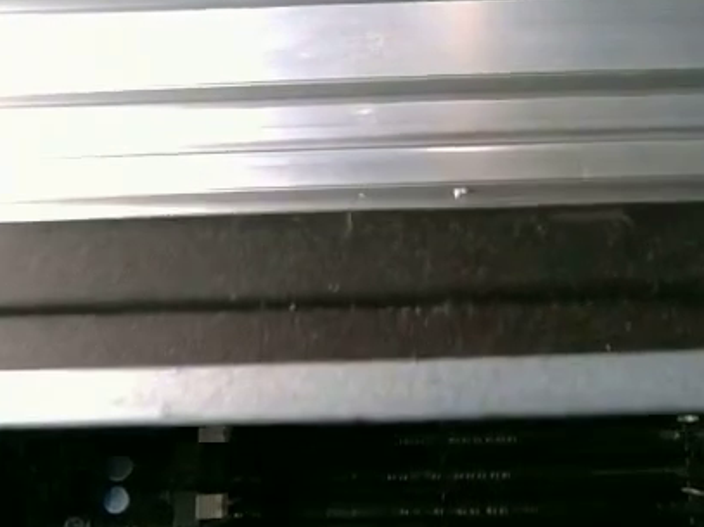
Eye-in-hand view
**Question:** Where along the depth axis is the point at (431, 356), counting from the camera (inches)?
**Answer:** Its depth is about 2.3 inches.

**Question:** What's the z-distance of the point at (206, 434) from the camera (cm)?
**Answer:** The depth is 19.3 centimetres.

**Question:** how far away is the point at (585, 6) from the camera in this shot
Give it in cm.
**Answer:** Somewhere near 24.4 centimetres.

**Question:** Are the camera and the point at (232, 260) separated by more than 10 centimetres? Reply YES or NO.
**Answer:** NO

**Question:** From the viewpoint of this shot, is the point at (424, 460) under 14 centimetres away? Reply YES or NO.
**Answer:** NO

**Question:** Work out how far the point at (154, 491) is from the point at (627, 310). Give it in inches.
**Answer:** Best guess: 7.2 inches.

